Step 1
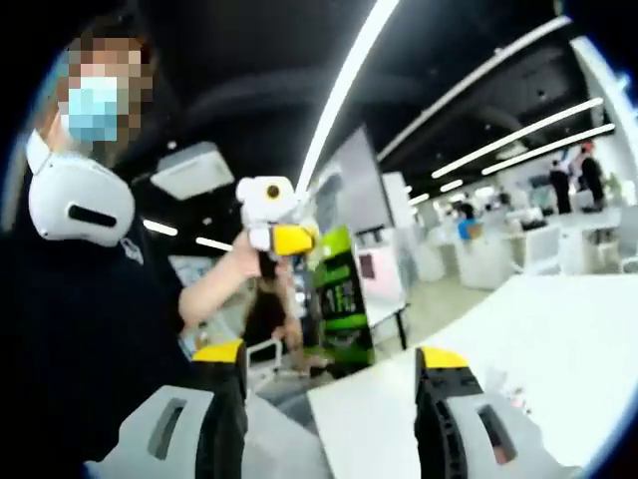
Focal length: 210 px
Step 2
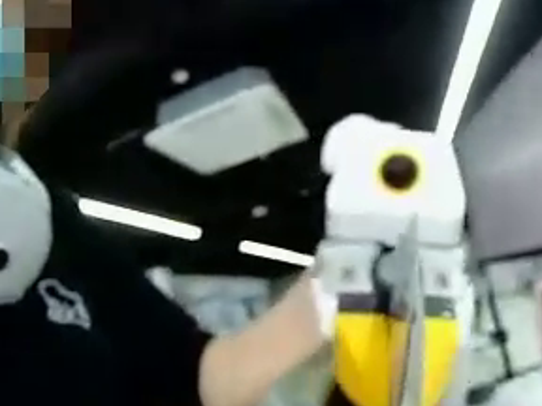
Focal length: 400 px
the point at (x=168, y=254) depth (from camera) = 19 ft
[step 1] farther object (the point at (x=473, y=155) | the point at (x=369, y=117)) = the point at (x=473, y=155)
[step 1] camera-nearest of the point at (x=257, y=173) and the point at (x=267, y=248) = the point at (x=267, y=248)
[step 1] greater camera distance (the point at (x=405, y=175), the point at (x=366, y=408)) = the point at (x=405, y=175)
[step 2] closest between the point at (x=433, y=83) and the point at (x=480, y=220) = the point at (x=480, y=220)
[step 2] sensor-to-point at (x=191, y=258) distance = 20 ft
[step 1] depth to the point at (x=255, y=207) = 1 ft
